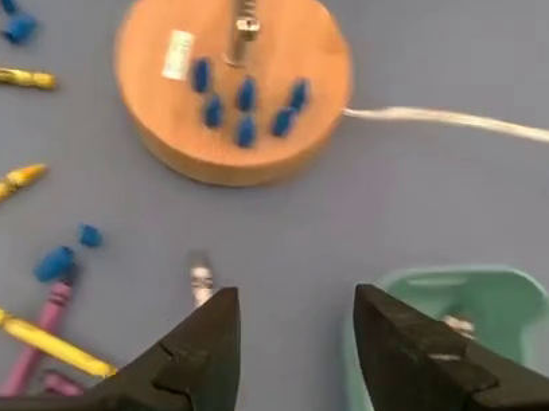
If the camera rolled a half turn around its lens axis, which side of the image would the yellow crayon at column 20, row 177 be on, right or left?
right
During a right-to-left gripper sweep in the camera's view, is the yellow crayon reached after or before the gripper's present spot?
after
